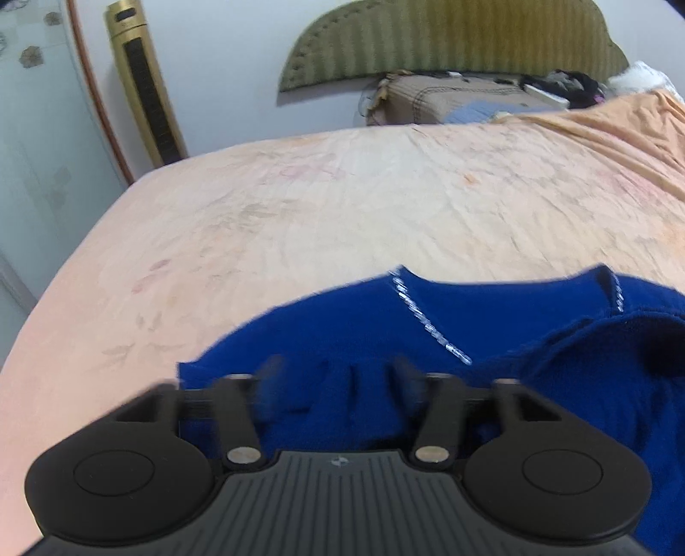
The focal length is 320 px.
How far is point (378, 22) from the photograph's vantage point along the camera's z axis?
895 mm

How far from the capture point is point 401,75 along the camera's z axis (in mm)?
1015

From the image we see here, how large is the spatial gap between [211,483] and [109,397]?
0.714 ft

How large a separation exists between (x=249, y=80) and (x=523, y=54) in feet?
3.974

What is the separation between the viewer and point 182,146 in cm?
95.0

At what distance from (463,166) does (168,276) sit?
0.361 meters

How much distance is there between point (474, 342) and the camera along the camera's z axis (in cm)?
19.4

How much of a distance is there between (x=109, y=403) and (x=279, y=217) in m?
0.242

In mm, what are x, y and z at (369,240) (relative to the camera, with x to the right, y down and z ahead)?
(25, -39, 280)

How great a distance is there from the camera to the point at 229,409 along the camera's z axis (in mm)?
76

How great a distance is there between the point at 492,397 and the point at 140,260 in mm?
362

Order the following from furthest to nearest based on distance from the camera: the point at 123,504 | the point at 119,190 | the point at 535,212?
the point at 119,190, the point at 535,212, the point at 123,504

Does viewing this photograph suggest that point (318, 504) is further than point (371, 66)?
No

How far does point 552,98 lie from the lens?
726mm

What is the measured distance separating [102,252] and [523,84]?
1281 mm

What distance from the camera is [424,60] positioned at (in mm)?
1021

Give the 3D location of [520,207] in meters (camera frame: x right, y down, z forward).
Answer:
(0.189, -0.081, 0.290)

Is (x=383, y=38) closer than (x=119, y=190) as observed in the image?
Yes

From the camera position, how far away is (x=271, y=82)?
3.385ft

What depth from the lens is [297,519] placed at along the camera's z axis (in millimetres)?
45

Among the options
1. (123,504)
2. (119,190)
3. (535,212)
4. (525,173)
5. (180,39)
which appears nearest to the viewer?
(123,504)

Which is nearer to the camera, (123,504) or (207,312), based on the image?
(123,504)

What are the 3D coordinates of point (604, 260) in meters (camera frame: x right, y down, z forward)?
(0.247, -0.023, 0.223)
